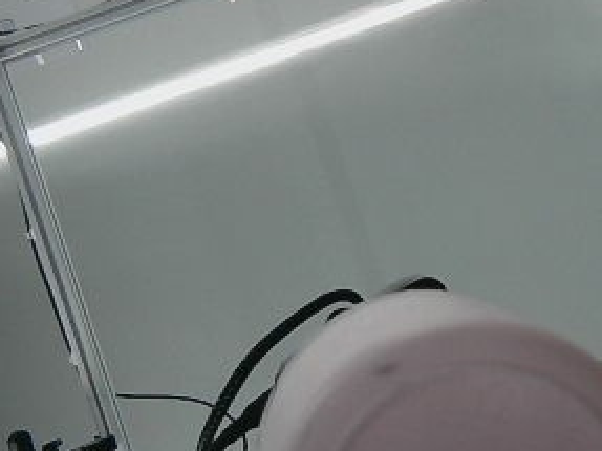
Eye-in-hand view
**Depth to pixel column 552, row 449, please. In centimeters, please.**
13.8 centimeters

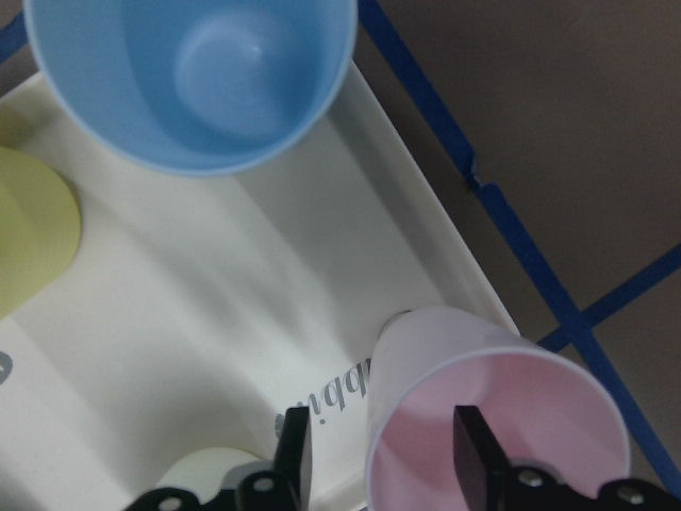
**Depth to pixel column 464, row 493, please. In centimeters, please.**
14.6 centimeters

